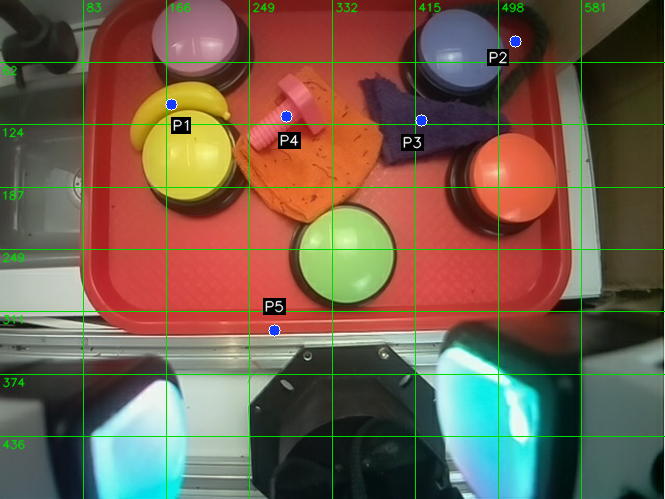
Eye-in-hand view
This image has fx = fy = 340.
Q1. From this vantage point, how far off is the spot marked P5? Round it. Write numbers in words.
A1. eleven inches

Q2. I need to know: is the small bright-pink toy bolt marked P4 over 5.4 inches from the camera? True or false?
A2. true

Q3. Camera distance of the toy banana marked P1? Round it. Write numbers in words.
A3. ten inches

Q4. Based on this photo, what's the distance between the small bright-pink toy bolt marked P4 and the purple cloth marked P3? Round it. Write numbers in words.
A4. four inches

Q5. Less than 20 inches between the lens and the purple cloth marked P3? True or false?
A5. true

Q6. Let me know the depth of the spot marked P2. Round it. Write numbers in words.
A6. twelve inches

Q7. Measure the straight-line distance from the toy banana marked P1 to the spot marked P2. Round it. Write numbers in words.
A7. twelve inches

